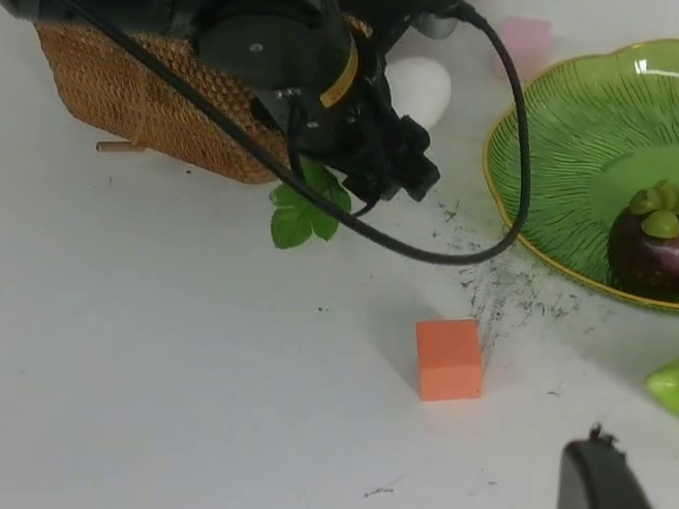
Operator: is point (220, 86) nearer to camera compared to point (258, 77)
Answer yes or no.
Robot: No
Operator: is point (419, 87) nearer to camera compared to point (387, 9)
Answer yes or no.
Robot: No
Operator: is point (209, 285) nearer to camera compared to point (502, 473)
Answer yes or no.
Robot: No
Operator: I'd like the distance from the camera to point (329, 22).
Robot: 15.4 in
